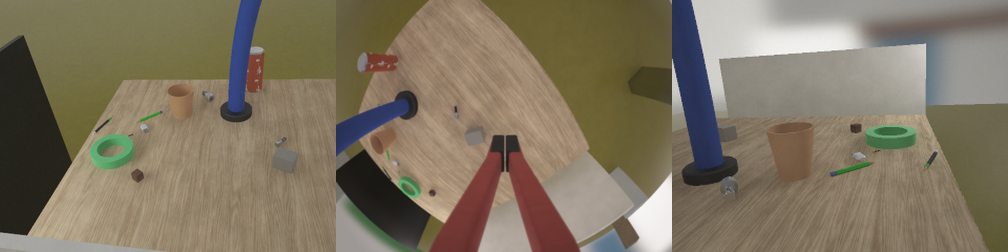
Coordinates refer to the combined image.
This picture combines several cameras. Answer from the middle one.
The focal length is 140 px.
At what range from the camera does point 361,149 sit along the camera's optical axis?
4.049ft

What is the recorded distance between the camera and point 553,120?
1.208ft

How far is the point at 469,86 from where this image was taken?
33.8 centimetres

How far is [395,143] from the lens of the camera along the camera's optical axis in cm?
39.8

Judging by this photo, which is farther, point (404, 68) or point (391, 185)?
point (391, 185)

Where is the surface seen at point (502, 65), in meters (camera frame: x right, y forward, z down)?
(-0.003, 0.321, -0.150)

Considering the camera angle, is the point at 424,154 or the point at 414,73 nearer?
the point at 414,73

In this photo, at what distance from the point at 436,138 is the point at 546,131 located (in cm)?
33.2

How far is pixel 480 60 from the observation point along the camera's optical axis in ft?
1.04

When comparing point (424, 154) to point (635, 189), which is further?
point (635, 189)

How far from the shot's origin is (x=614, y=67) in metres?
0.91

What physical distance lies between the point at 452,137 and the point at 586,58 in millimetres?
1153

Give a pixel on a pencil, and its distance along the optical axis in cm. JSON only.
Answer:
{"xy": [388, 155], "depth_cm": 41.2}

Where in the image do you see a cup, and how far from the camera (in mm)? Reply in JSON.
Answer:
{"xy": [385, 139], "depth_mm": 324}

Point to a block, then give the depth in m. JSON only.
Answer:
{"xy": [475, 136], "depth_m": 0.344}

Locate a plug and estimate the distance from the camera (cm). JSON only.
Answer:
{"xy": [396, 163], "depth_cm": 41.8}

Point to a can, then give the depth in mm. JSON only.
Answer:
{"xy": [377, 62], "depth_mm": 217}

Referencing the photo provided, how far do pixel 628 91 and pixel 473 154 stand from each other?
1.57 m

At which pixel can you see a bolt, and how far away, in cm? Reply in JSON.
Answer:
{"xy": [456, 113], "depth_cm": 35.1}

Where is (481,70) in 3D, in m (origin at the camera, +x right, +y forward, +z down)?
(-0.056, 0.324, -0.141)

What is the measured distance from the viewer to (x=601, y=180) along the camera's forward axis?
0.37 m

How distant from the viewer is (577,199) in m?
0.39

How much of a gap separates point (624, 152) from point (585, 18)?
1540 mm
